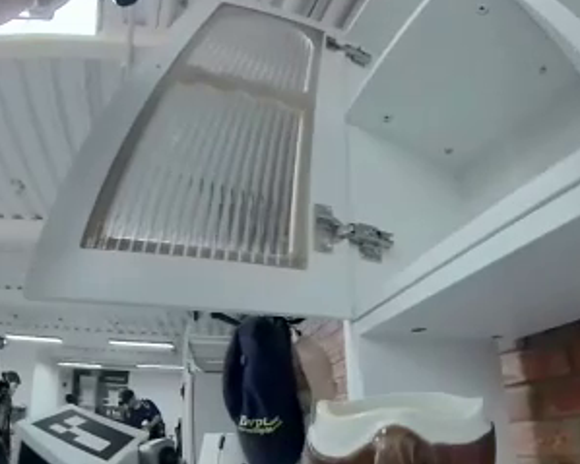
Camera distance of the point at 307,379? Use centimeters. Close to 52.3 cm.
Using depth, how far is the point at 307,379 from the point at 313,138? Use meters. I get 0.420 m.
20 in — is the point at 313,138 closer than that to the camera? yes
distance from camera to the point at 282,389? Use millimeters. That's 485 mm.
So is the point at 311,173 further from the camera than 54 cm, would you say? no
